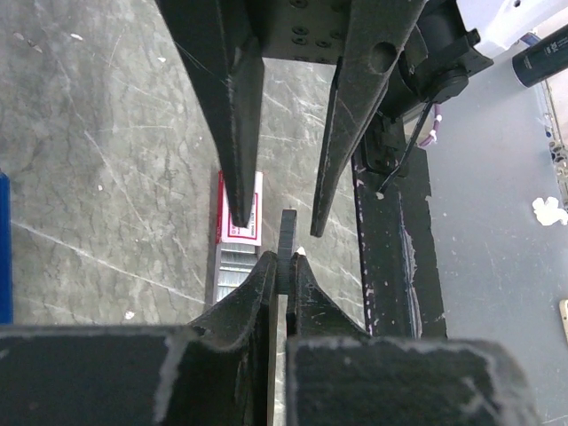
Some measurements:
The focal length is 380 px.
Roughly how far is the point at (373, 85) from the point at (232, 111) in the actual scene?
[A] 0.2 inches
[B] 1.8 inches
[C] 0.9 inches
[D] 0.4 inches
B
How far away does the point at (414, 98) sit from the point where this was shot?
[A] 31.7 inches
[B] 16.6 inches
B
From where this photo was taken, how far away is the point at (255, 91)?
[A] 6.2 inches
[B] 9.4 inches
A
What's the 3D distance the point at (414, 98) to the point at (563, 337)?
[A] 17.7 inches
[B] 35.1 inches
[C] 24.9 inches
A
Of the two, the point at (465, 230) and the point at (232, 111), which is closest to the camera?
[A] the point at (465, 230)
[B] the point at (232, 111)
B
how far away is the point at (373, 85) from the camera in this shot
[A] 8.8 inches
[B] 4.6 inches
B
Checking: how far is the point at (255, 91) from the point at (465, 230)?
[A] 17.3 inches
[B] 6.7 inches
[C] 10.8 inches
A
